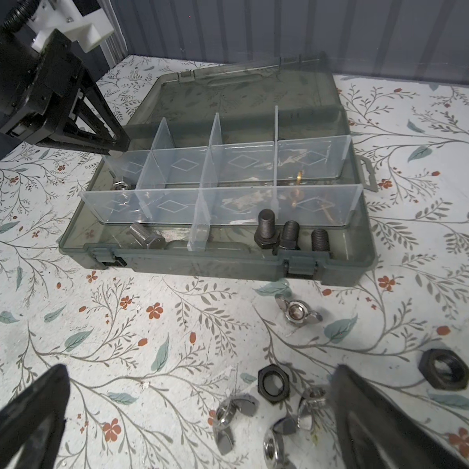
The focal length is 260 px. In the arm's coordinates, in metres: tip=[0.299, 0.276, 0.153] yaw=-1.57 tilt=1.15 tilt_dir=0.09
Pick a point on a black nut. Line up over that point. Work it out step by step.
Black nut: pixel (455, 382)
Where the gripper would land: (239, 422)
Error right in the image ≈ 0.151 m
Error up in the image ≈ 0.020 m
Image right, in the arm's axes = (cos(yaw), sin(yaw)) = (cos(-1.57), sin(-1.57)) = (0.001, -1.000)
Image up, in the arm's axes = (-sin(yaw), cos(yaw)) = (1.000, 0.001)
Move = error right × image right + error up × image up = 0.151 × (0.001, -1.000) + 0.020 × (1.000, 0.001) = (0.020, -0.151) m
Goal = tip + move = (0.299, 0.276) + (0.020, -0.151) = (0.319, 0.125) m
Distance to move = √(0.020² + (-0.151)²) = 0.152 m
Already lined up (within 0.02 m)? 0.152 ≥ 0.02, so no
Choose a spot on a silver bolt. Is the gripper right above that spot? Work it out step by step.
Silver bolt: pixel (153, 241)
Where the gripper would land: (239, 422)
Error right in the image ≈ -0.079 m
Error up in the image ≈ 0.149 m
Image right, in the arm's axes = (cos(yaw), sin(yaw)) = (cos(-1.57), sin(-1.57)) = (0.001, -1.000)
Image up, in the arm's axes = (-sin(yaw), cos(yaw)) = (1.000, 0.001)
Move = error right × image right + error up × image up = -0.079 × (0.001, -1.000) + 0.149 × (1.000, 0.001) = (0.149, 0.079) m
Goal = tip + move = (0.299, 0.276) + (0.149, 0.079) = (0.448, 0.355) m
Distance to move = √(0.149² + 0.079²) = 0.169 m
Lined up (within 0.02 m)? 0.169 ≥ 0.02, so no
